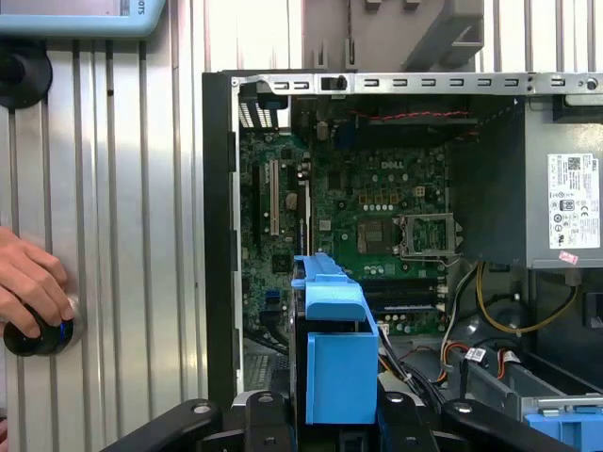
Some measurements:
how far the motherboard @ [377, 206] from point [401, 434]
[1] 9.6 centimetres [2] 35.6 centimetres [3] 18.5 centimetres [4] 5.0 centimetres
[2]
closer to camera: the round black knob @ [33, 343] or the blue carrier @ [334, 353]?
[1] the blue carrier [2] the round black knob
[1]
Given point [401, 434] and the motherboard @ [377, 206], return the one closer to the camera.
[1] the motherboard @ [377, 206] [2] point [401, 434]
[2]
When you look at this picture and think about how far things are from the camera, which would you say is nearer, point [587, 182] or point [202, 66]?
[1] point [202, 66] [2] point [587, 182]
[2]
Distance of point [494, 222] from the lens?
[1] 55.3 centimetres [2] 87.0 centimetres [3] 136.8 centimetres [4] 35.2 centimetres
[4]
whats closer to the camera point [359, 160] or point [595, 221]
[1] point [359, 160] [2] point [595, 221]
[2]
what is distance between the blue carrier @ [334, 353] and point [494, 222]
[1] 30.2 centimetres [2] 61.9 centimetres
[1]
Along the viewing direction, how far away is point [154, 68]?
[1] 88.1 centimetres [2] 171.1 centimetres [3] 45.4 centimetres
[3]
